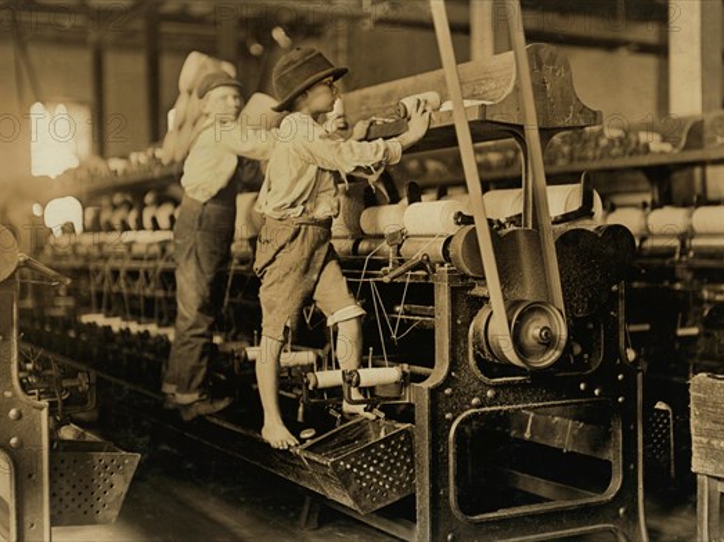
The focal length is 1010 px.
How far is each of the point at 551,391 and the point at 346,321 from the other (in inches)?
29.7

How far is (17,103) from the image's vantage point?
4.23 metres

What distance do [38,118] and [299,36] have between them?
2655 mm

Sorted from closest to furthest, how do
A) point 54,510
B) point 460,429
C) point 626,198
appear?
point 54,510, point 460,429, point 626,198

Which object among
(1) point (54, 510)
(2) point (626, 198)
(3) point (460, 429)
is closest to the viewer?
(1) point (54, 510)

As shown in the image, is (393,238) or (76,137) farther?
(76,137)

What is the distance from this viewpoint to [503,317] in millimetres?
3111

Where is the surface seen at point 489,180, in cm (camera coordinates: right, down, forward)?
(75, -54, 598)

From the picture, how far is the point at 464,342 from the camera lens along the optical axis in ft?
10.7

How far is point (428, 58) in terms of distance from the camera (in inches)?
301

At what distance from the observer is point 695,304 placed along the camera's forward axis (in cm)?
482

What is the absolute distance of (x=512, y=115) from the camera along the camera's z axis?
3358mm

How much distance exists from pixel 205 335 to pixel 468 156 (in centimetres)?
191

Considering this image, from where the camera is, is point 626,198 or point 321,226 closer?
point 321,226

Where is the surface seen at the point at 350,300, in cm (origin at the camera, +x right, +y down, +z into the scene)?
(-4, 11, 364)

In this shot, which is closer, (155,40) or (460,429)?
(460,429)

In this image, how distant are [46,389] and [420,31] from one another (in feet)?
14.7

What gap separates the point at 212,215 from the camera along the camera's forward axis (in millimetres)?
4465

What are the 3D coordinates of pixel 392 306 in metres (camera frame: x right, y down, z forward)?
(0.13, 0.15, 4.24)

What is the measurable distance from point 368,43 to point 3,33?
9.73 feet

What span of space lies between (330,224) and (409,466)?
96 cm

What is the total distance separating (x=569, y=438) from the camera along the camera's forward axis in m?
3.93

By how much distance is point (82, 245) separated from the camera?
634cm
